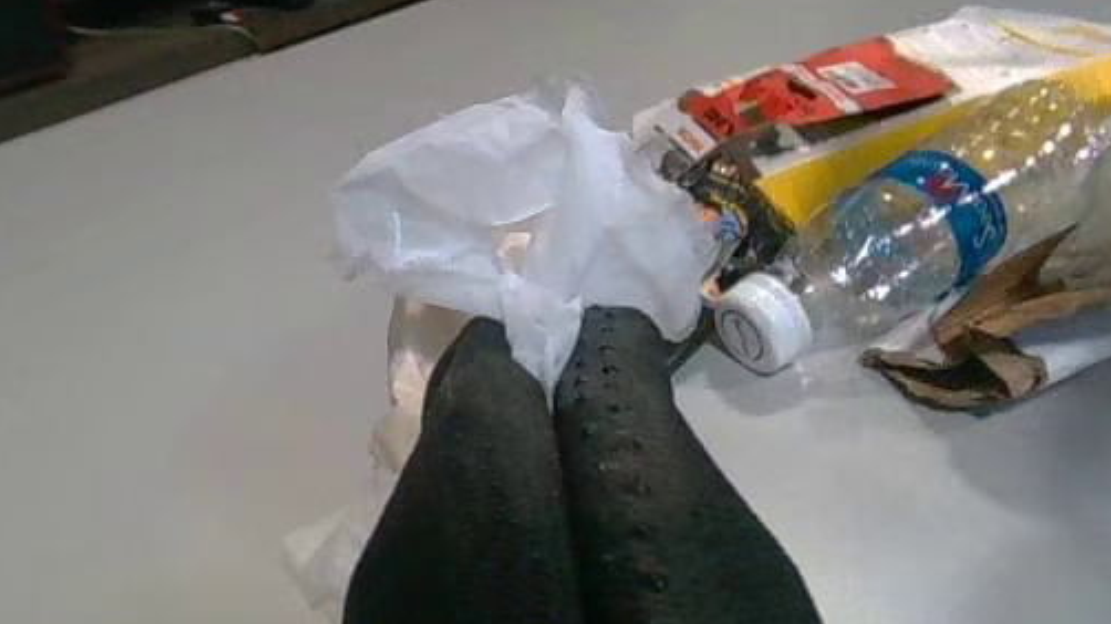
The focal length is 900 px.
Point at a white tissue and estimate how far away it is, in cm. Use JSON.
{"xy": [428, 209], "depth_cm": 10.0}
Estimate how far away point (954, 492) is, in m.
0.246
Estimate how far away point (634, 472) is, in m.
0.068
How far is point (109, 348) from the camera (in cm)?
34.6
